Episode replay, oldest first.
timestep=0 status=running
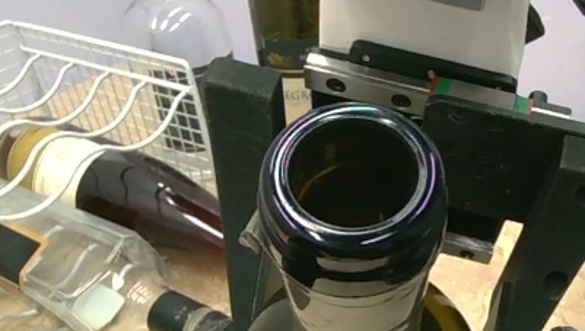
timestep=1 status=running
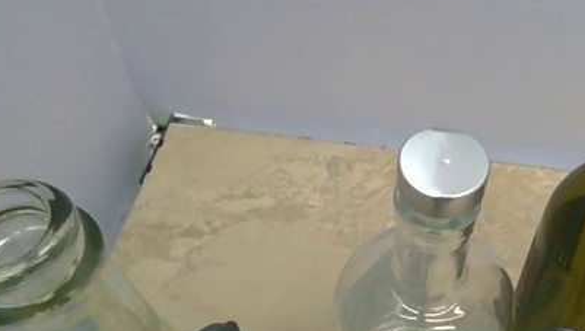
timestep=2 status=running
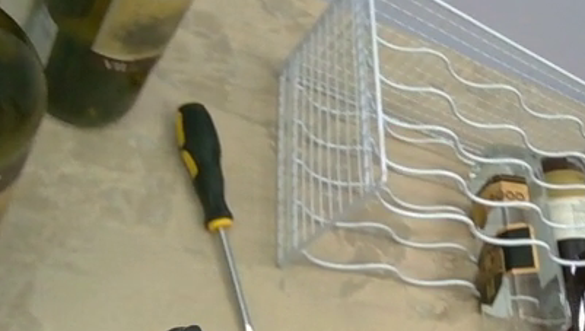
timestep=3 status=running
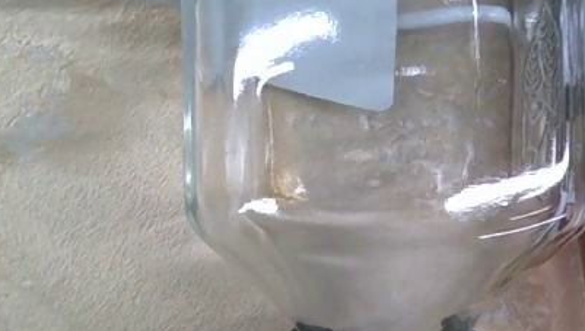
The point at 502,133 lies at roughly 100 mm from the camera.
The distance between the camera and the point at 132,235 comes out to 154 mm.
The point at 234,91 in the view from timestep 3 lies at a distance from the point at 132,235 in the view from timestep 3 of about 64 mm.
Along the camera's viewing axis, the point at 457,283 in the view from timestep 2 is 568 mm out.
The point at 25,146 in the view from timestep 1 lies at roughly 452 mm from the camera.
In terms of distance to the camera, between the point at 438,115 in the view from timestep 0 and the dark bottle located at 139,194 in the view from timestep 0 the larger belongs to the dark bottle located at 139,194 in the view from timestep 0.
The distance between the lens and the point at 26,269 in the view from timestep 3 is 148 mm.
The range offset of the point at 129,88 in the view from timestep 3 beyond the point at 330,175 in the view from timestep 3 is 53 mm.
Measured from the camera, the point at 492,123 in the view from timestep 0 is 174 mm away.
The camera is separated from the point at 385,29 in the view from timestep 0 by 183 mm.
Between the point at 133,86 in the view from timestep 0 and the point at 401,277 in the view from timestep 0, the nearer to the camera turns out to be the point at 401,277 in the view from timestep 0.
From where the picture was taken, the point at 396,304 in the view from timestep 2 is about 543 mm away.
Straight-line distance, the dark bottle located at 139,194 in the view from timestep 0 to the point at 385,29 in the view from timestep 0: 351 mm.
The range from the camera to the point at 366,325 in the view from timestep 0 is 103 mm.
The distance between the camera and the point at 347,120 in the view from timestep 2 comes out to 458 mm.
